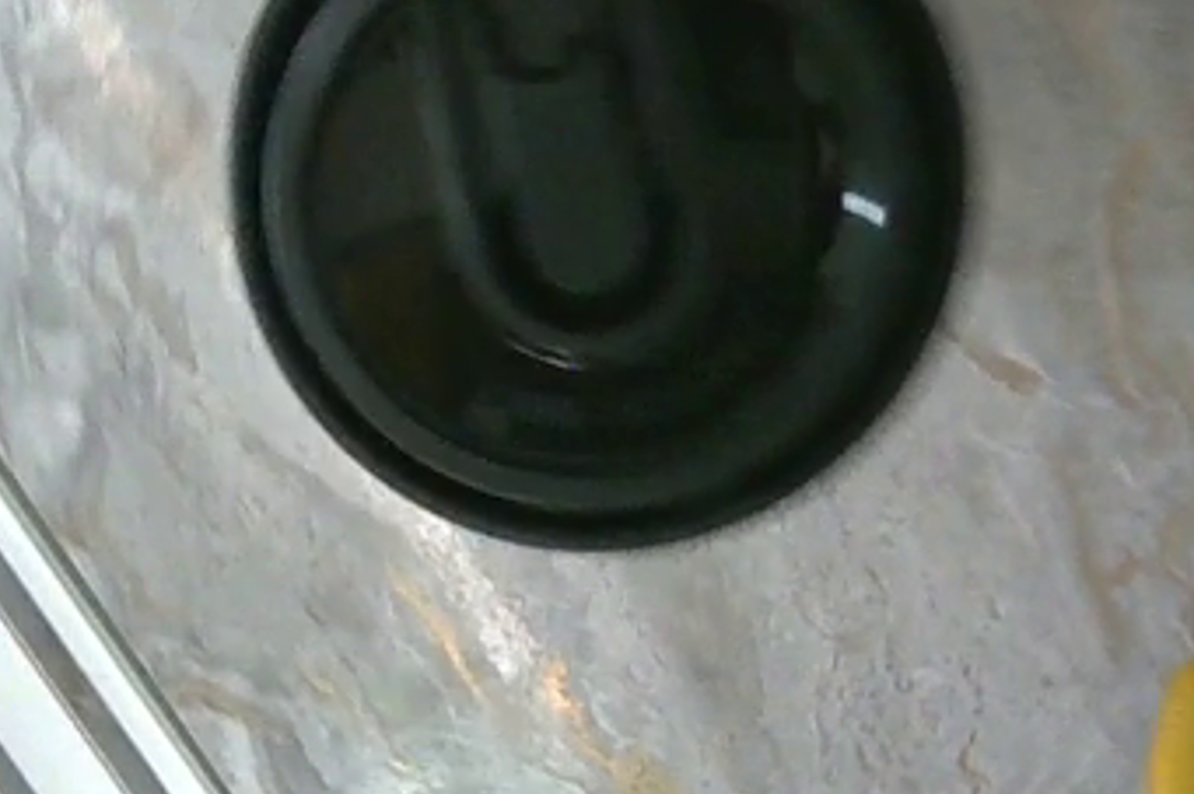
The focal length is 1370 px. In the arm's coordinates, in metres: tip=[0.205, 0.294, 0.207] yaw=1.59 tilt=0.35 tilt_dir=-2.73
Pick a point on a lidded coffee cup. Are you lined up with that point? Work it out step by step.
Lidded coffee cup: pixel (593, 166)
Where the gripper would land: (579, 469)
Gap right in the picture ≈ 0.003 m
Gap up in the picture ≈ 0.035 m
Picture right, in the arm's axes = (cos(yaw), sin(yaw)) = (cos(1.59), sin(1.59)) = (-0.019, 1.000)
Picture up, in the arm's axes = (-sin(yaw), cos(yaw)) = (-1.000, -0.019)
Move = gap right · picture right + gap up · picture up = 0.003 · (-0.019, 1.000) + 0.035 · (-1.000, -0.019) = (-0.035, 0.002) m
Goal = tip + move = (0.205, 0.294) + (-0.035, 0.002) = (0.170, 0.296) m
Distance to move = √((-0.035)² + 0.002²) = 0.035 m
Lined up (within 0.02 m)? 0.035 ≥ 0.02, so no
